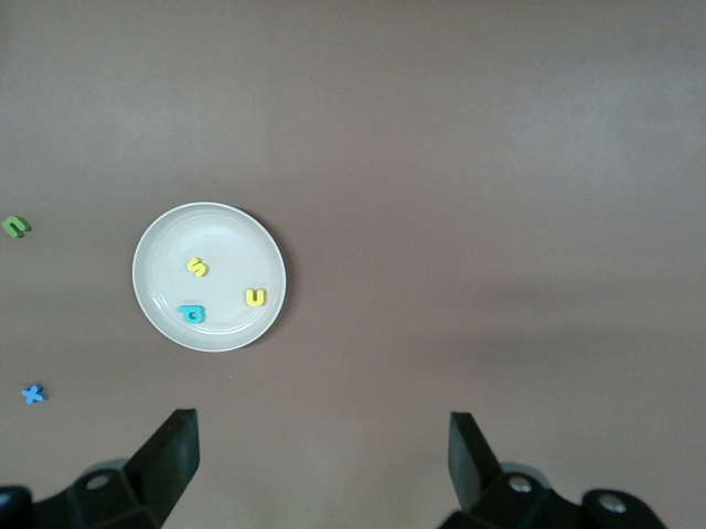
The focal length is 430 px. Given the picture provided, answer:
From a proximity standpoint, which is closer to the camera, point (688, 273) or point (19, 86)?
point (19, 86)

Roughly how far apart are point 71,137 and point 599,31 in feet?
2.227

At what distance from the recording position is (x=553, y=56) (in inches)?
20.83

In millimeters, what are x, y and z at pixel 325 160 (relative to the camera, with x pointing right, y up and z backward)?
(-38, 136, -549)

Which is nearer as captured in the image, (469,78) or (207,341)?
(469,78)

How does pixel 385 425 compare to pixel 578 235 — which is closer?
pixel 578 235

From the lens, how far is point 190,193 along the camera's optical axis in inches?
21.81

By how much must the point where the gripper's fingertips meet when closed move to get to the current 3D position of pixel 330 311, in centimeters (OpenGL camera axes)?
(-2.4, -0.2, -42.1)

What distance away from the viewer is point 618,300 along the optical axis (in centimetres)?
58.5

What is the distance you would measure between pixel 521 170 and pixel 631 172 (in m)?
0.147

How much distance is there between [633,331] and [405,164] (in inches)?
15.62

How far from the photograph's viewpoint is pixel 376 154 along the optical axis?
54.8 cm

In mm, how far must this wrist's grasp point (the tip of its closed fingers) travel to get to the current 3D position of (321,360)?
441

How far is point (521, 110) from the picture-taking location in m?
0.540

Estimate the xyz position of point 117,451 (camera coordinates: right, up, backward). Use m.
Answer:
(-0.351, -0.273, -0.622)

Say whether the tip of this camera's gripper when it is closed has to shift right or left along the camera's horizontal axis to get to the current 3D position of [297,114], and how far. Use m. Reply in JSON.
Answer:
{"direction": "left", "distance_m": 0.063}

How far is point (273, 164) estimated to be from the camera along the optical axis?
0.549 m

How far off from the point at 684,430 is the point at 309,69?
0.732m

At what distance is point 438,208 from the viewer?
56.1cm

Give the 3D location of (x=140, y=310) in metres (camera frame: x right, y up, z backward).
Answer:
(-0.295, -0.060, -0.582)

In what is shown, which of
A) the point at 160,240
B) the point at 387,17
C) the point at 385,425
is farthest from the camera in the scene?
the point at 385,425

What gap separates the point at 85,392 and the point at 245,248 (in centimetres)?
31.9

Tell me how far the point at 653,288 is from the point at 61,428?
0.863m

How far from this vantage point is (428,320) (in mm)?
588

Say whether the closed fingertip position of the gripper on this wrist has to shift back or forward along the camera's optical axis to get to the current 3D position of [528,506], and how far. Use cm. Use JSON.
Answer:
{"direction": "back", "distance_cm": 6.7}

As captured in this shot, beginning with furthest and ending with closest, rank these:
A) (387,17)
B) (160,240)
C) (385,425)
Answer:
(385,425)
(160,240)
(387,17)

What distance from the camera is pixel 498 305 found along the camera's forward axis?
0.586m
